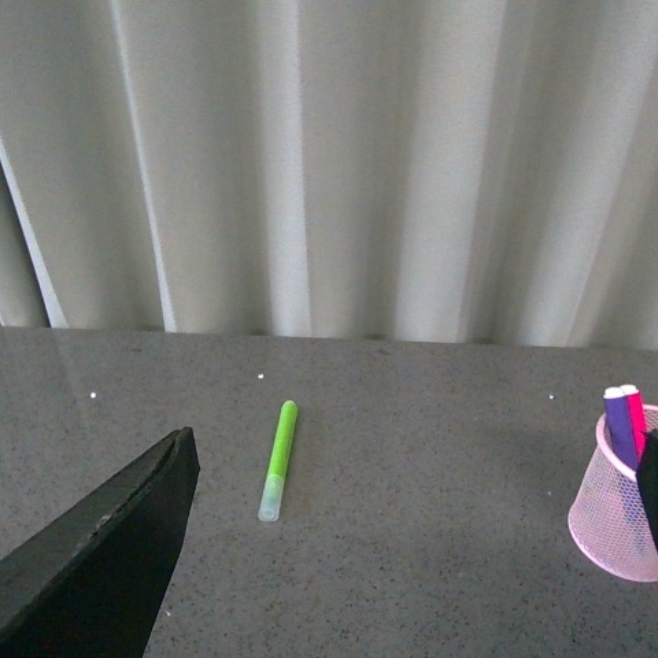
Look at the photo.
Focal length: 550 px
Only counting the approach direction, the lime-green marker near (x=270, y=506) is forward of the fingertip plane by twenty-three centimetres.
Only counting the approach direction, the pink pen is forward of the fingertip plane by twenty-three centimetres.
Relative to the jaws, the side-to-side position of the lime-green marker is eight centimetres left.
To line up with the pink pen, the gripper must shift right.
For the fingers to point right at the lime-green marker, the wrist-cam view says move down.
